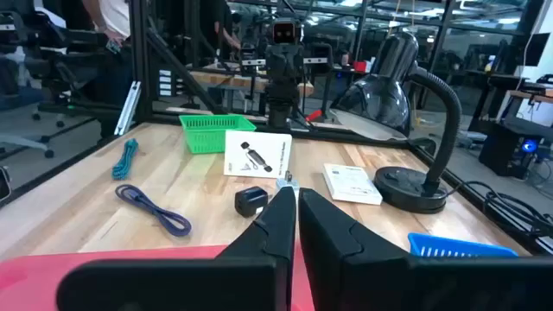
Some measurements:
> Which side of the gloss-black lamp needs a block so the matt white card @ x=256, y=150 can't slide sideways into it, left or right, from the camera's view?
Left
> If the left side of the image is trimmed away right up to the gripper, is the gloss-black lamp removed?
No
